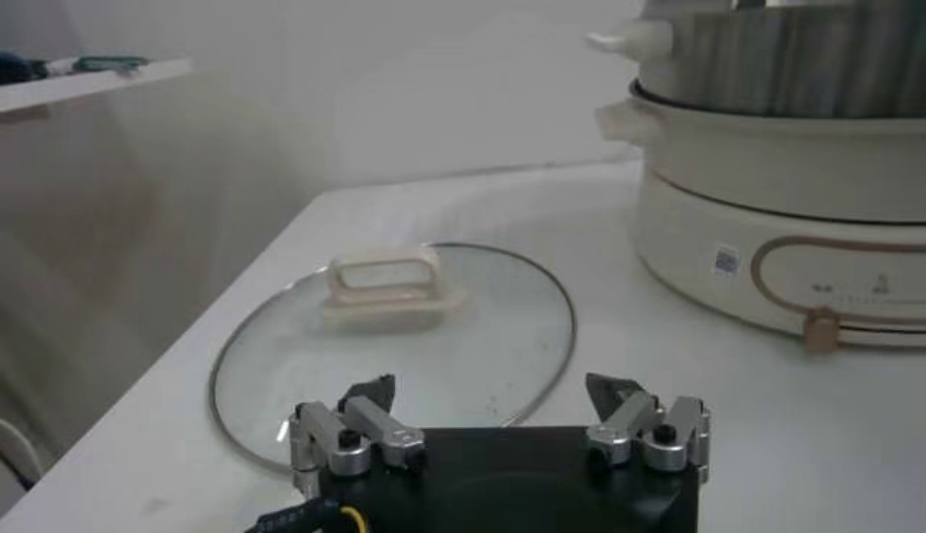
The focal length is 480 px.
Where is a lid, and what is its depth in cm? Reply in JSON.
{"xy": [468, 332], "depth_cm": 37.0}
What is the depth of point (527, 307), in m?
0.389
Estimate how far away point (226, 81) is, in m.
0.675
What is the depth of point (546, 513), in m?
0.130
